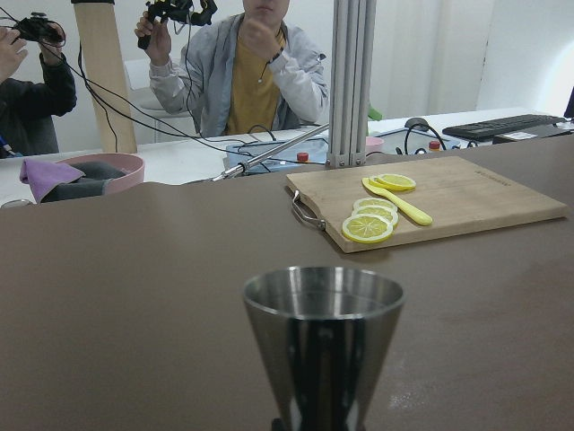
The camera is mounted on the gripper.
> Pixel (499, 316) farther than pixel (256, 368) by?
5.3 centimetres.
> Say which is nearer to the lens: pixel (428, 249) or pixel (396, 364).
Pixel (396, 364).
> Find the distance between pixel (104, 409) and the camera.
29.5 centimetres.
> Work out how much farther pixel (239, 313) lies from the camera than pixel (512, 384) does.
7.9 centimetres.
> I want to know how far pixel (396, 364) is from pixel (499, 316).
12.1 centimetres.
